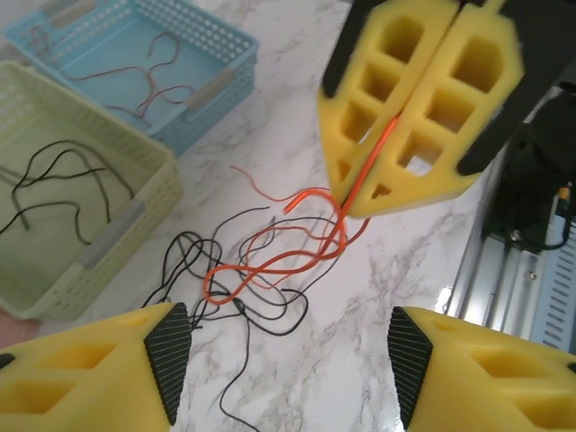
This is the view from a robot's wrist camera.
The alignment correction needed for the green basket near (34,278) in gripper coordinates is 29.4 centimeters to the left and 18.4 centimeters down.
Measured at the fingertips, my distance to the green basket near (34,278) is 42.0 centimeters.
